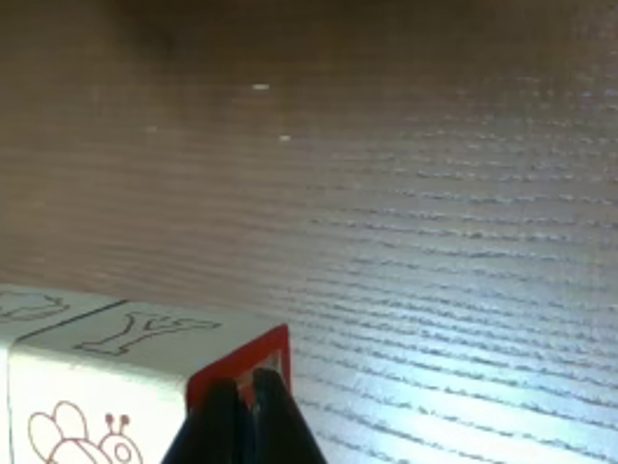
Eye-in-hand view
> In this picture, how far from the camera is point [71, 352]? (Unit: cm) Round it.
10 centimetres
> Tell which is farther away: point [403, 17] or point [15, 326].
Point [403, 17]
> Say whether point [235, 223] is located less than 50 centimetres from the camera that shot this.
Yes
> Please report the distance between the lens and point [459, 261]. (Unit: cm) Round it.
22 centimetres
> Give me the range from the camera to point [406, 29]. (Unit: cm) Round it.
21 centimetres
> Check whether the distance from the camera to point [349, 111] is below 11 centimetres.
No
> In three-dimensional space, how far apart are point [459, 261] and point [235, 223]? (Unit: cm) Round it.
7 centimetres
> How far apart are point [349, 111] and point [71, 352] in real space, point to point? (Unit: cm) Round it.
14 centimetres
